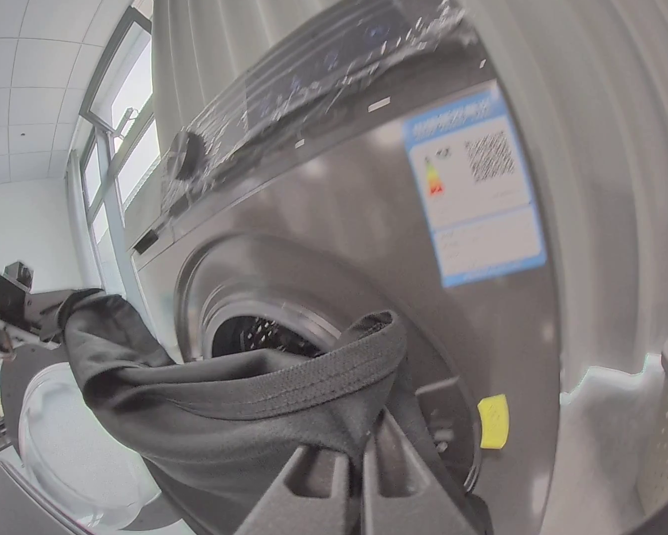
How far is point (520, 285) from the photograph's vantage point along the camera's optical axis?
133 mm

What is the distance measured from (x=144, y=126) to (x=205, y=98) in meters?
1.30

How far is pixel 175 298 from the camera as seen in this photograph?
1.179 feet

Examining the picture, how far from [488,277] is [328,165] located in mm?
132

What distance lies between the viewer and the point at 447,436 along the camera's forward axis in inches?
7.64

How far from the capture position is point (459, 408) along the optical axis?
0.18 m

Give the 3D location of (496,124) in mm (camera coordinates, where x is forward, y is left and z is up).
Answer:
(119, -92, 81)

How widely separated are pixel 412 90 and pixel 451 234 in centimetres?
9.3

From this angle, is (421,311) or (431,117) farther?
(421,311)

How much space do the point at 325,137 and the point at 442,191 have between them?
0.09 meters

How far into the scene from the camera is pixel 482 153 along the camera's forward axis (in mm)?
127

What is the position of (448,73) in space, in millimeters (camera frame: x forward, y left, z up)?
(122, -67, 116)

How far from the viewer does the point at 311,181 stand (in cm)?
19.0

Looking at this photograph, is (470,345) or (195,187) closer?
(470,345)

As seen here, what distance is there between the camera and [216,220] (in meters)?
0.26

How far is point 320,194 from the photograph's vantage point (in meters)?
0.19
